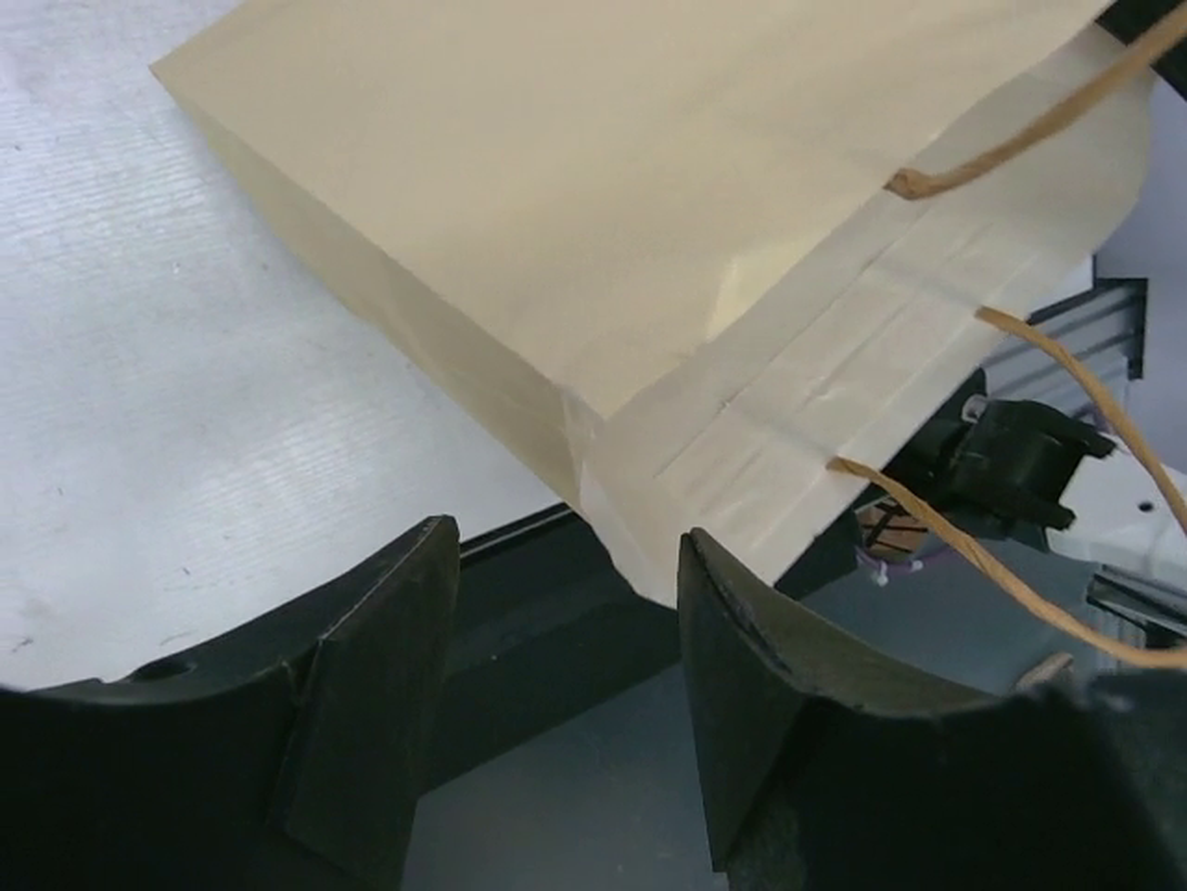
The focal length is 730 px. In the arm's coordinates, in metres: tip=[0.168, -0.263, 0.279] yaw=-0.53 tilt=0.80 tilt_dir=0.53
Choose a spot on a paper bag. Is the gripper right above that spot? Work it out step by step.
Paper bag: pixel (612, 214)
Spot straight below the gripper: (357, 389)
Offset right in the picture: about 0.033 m
Offset up in the picture: about 0.069 m
Picture right, in the arm's axes = (cos(yaw), sin(yaw)) = (cos(-0.53), sin(-0.53)) = (0.863, -0.506)
Picture up, in the arm's axes = (-sin(yaw), cos(yaw)) = (0.506, 0.863)
Move = offset right * picture right + offset up * picture up = 0.033 * (0.863, -0.506) + 0.069 * (0.506, 0.863) = (0.063, 0.043) m
Target = tip + move = (0.168, -0.263) + (0.063, 0.043) = (0.231, -0.220) m
Length of the move = sqrt(0.063^2 + 0.043^2) = 0.076 m
Lined up (within 0.02 m)? 0.076 >= 0.02, so no
